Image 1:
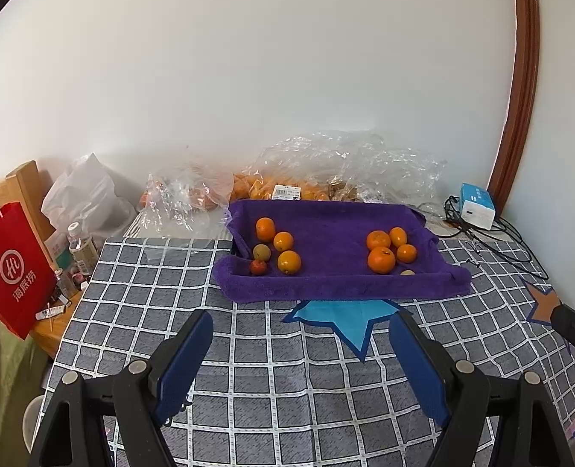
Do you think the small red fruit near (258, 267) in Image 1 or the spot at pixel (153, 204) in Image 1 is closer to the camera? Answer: small red fruit near (258, 267) in Image 1
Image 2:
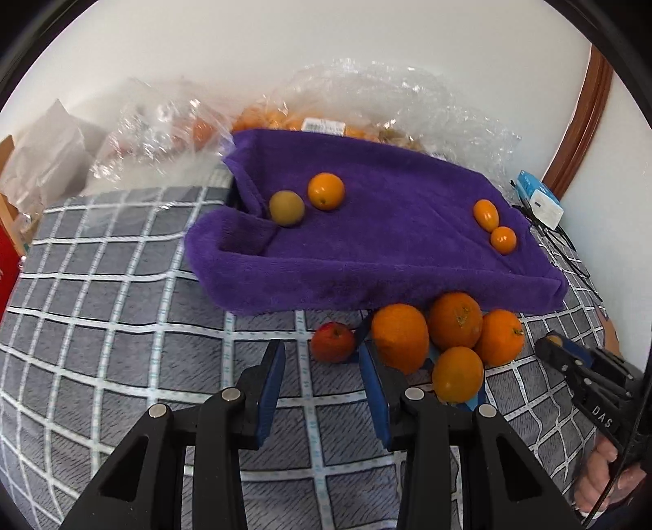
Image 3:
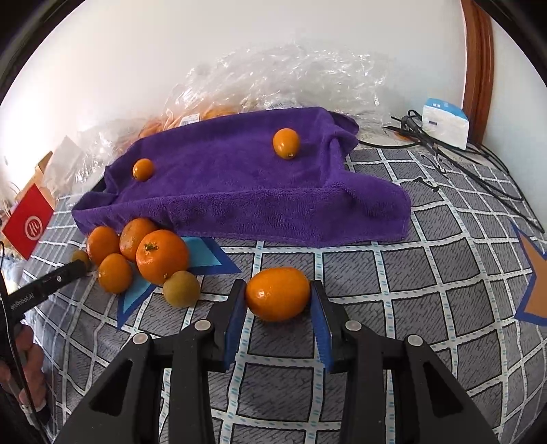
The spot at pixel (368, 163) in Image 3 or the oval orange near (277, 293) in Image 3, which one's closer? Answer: oval orange near (277, 293) in Image 3
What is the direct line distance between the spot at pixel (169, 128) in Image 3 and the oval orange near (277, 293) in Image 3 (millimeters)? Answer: 422
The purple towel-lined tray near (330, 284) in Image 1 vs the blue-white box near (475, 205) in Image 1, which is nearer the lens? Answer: purple towel-lined tray
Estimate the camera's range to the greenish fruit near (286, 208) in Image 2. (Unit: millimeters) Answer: 174
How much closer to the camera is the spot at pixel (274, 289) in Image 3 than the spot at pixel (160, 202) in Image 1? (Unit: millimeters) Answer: 335
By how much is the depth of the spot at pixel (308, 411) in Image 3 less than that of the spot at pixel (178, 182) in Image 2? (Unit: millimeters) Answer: 119
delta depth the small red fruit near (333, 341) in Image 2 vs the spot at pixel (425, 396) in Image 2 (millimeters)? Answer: 53
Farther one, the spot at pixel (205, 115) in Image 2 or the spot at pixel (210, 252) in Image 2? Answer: spot at pixel (205, 115) in Image 2
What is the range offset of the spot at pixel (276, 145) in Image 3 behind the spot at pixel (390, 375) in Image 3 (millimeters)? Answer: 135
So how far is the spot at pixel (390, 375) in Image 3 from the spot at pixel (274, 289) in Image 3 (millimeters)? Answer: 83
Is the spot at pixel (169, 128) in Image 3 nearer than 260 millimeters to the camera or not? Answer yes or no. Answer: no
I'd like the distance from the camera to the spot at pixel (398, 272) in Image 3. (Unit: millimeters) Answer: 122
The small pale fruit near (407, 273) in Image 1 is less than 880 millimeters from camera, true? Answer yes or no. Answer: yes
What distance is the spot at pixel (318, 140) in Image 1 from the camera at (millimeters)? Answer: 516
